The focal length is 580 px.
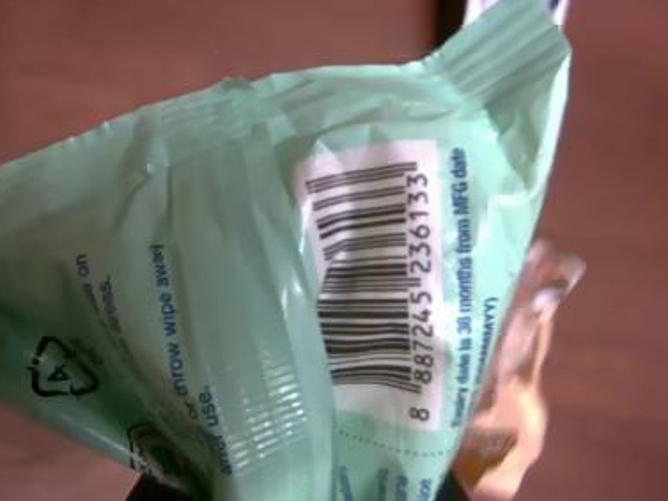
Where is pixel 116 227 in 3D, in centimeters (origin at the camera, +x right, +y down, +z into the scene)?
(-2.6, -0.3, 6.7)

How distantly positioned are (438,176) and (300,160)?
0.65 inches

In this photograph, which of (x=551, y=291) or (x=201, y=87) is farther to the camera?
(x=551, y=291)

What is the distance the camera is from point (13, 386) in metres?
0.072

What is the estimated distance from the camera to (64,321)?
70 mm

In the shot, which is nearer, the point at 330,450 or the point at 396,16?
the point at 330,450

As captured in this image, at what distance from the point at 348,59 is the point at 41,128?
262 millimetres

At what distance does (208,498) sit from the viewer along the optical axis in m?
0.070

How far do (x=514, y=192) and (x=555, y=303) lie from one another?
0.510 meters

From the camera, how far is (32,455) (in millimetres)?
406

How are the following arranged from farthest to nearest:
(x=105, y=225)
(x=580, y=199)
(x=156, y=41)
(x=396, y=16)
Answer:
(x=580, y=199), (x=396, y=16), (x=156, y=41), (x=105, y=225)

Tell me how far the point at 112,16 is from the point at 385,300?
1.531 ft

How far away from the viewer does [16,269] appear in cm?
6.9

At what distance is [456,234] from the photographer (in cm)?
7.0

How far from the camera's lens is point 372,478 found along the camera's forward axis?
0.072 metres

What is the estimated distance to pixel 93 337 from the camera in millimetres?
69

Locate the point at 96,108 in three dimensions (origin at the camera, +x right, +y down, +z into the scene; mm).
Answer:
(-188, -113, 441)

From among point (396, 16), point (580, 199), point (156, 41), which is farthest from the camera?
point (580, 199)

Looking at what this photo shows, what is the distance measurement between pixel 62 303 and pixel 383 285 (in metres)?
0.040

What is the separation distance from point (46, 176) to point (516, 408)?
0.505 meters

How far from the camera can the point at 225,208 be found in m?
0.069

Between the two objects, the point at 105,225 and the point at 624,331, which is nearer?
the point at 105,225

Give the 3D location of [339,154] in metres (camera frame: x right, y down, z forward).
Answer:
(0.000, -0.011, 0.070)
